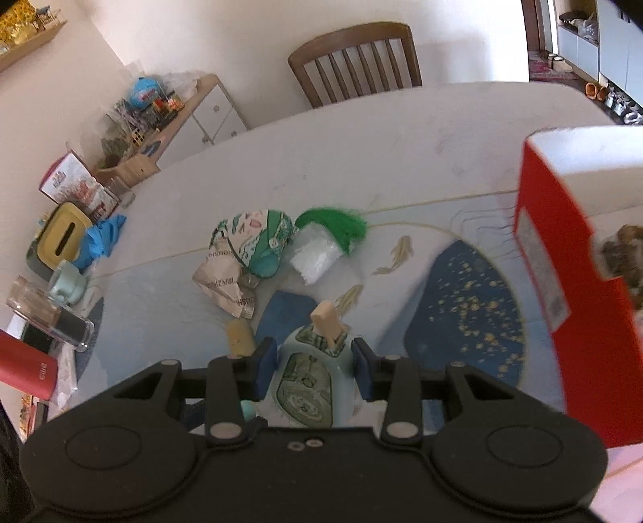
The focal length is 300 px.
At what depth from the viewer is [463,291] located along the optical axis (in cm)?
23.4

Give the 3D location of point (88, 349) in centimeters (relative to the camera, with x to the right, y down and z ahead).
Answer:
(-40.1, 13.2, 40.3)

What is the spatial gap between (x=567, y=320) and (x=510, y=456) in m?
0.17

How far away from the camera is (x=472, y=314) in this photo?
22.0 cm

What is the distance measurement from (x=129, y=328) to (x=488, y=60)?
1.41 metres

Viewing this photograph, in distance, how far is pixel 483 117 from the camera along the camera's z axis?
337 mm

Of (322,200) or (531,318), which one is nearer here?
(531,318)

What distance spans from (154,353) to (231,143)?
1.437 feet

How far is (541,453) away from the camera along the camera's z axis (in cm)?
3.8

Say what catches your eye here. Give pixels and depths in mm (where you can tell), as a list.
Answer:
- patterned pouch [257, 241]: 280 mm
- table [362, 161]: 372 mm
- clear bag [316, 258]
- green tassel [334, 225]: 287 mm
- red box [571, 290]: 142 mm
- foil packet [225, 286]: 302 mm

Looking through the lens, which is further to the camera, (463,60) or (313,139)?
(463,60)

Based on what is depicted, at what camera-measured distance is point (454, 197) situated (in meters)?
0.29

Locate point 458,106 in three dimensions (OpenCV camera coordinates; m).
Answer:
(0.218, -0.257, 0.368)

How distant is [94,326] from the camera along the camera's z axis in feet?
1.41

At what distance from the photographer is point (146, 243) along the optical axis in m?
0.49

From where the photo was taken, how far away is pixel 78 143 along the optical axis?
25.66 inches

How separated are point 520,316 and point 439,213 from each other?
133 mm

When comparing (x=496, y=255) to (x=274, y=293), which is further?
(x=274, y=293)
